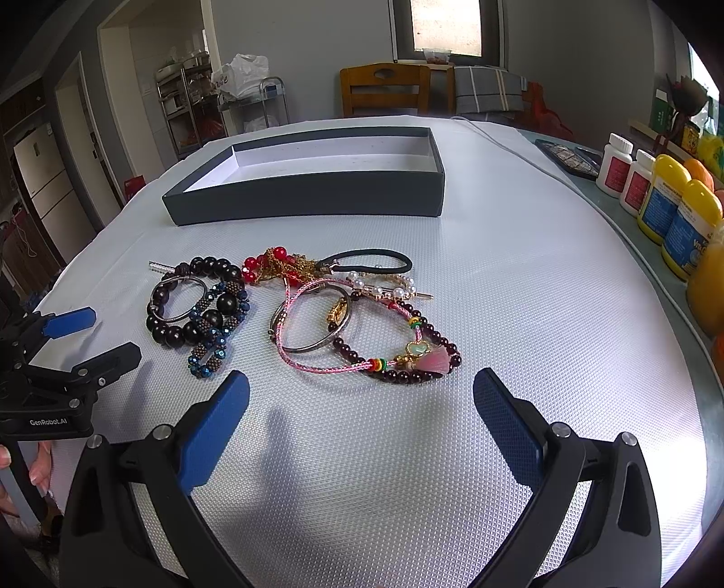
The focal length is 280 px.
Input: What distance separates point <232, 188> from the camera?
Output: 22.7 cm
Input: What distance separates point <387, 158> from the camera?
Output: 32.4 cm
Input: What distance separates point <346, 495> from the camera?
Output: 9.4 cm
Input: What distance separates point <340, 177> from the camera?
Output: 20.9 cm
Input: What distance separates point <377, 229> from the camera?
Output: 21.8 cm
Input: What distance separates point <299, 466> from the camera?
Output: 10.4 cm
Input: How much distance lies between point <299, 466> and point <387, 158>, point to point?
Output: 33.9 cm
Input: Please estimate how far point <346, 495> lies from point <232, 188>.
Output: 25.2 cm
